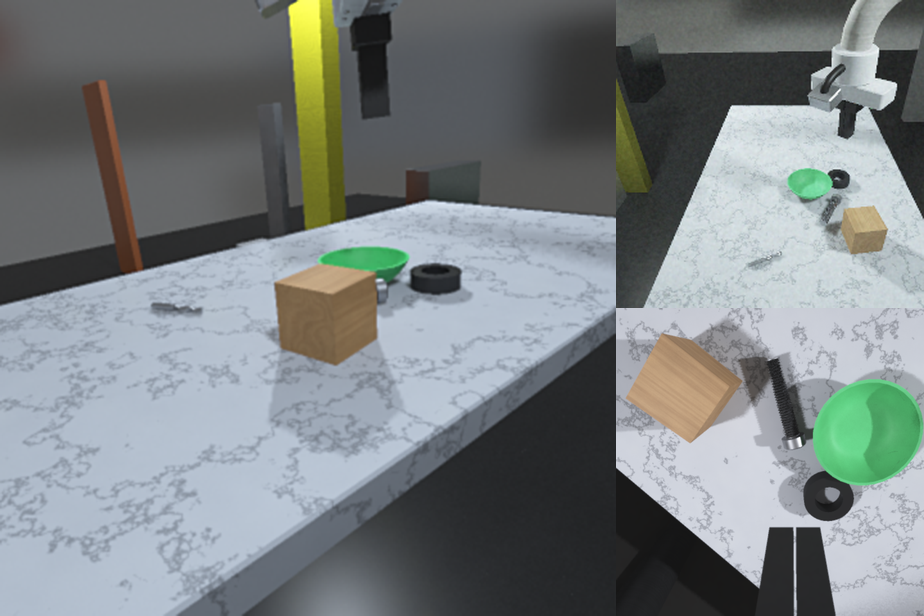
Query: Estimate the true distance between the bowl at (867,432) and the bolt at (784,407). Use cm.
Result: 9.5 centimeters
Query: Does the block at (683,387) appear closer to the camera than the bowl at (867,432) in this picture?
Result: Yes
Query: Could you check which is nearer to the camera, pixel (776,318) or pixel (744,451)?
Result: Pixel (776,318)
Query: What is the distance between the camera and the bolt at (784,407)? Use cm.
Result: 25.7 centimeters
Query: I'd like the distance from the camera to pixel (718,320). Use cm.
Result: 25.0 centimeters
Query: how far away is pixel (878,580) from the camera in this shot
Use cm.
Result: 35.1 centimeters
Query: pixel (906,450) vs pixel (755,486), which is further away
Result: Pixel (755,486)
Query: Estimate the real-world distance between pixel (878,580) and the block at (683,387). Use cm.
Result: 34.4 centimeters
